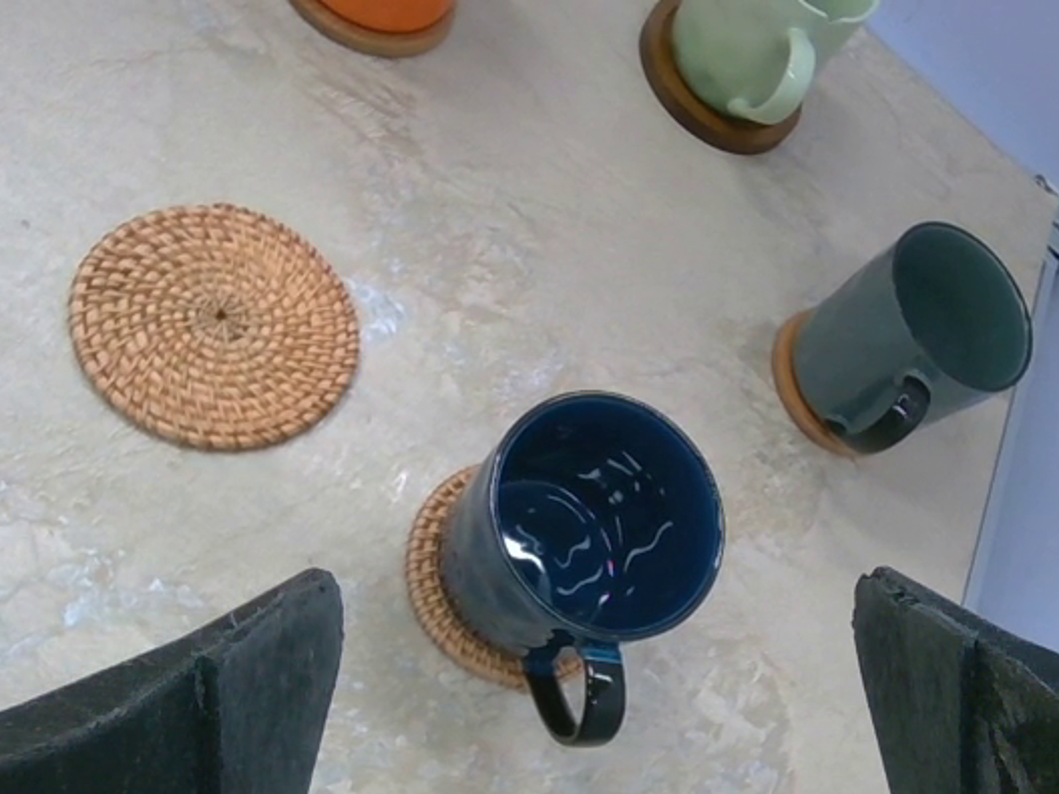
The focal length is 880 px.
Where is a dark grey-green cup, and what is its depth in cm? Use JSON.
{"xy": [913, 346], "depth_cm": 39.2}
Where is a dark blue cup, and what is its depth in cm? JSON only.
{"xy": [581, 541], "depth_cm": 37.9}
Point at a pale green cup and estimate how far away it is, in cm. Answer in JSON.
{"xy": [752, 45], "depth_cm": 45.5}
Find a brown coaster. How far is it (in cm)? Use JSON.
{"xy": [216, 326], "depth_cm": 34.7}
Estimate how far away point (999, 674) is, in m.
0.098
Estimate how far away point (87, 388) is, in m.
0.323
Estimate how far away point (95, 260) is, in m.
0.334
